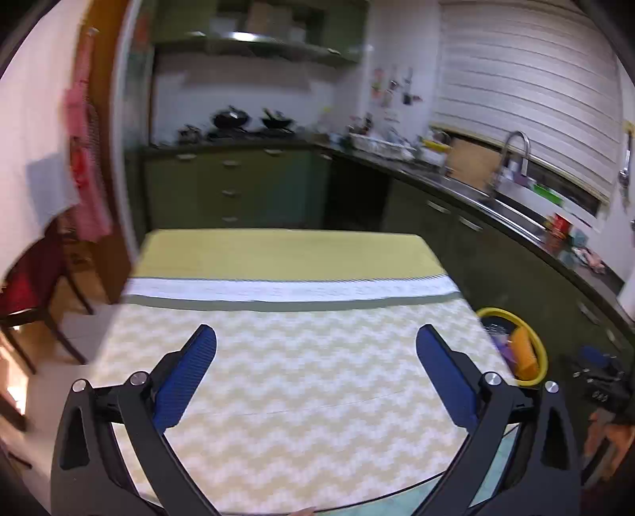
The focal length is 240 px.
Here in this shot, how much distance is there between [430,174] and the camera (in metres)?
1.27

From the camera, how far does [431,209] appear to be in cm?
100.6

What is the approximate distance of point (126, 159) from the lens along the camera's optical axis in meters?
0.92

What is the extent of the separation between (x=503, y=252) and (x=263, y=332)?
89.2cm

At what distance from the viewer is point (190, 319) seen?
0.31 meters

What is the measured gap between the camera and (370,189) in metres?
1.35

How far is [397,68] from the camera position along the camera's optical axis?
1.46 m

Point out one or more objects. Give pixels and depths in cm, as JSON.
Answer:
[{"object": "cloth-covered worktop", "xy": [301, 381], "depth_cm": 26.0}]

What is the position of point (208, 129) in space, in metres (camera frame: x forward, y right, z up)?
(1.765, -0.929, 1.143)

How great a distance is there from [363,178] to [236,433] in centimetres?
140.8

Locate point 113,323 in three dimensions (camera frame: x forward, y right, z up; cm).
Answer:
(26.9, -30.9, -9.6)

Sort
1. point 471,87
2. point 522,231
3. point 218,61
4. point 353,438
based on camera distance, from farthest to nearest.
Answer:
point 218,61 > point 471,87 > point 522,231 > point 353,438

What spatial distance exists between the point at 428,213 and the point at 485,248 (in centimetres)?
32.4

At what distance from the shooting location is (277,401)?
23.3 cm

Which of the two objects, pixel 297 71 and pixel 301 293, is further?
pixel 297 71

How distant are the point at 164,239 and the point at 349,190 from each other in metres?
1.27

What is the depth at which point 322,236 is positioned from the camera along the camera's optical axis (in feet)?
1.72

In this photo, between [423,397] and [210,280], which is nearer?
[423,397]
